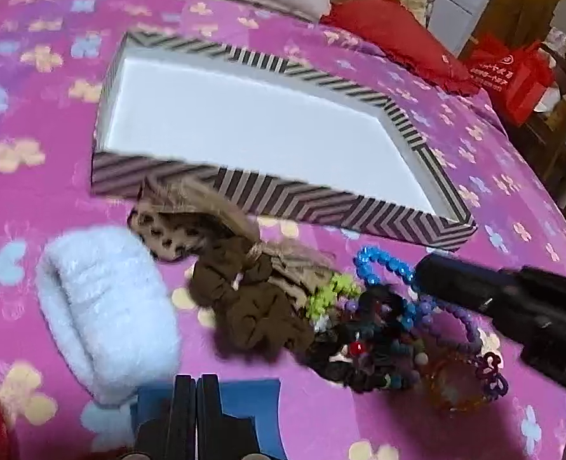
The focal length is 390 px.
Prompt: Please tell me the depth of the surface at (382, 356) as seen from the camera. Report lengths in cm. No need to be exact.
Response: approx. 22 cm

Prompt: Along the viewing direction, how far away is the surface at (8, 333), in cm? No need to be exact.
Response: approx. 15 cm

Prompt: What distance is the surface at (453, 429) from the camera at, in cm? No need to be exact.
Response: approx. 23 cm

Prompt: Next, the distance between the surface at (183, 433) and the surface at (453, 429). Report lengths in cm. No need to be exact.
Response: approx. 22 cm

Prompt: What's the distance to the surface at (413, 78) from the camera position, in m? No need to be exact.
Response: approx. 0.80 m

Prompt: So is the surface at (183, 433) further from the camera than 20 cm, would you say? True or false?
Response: false

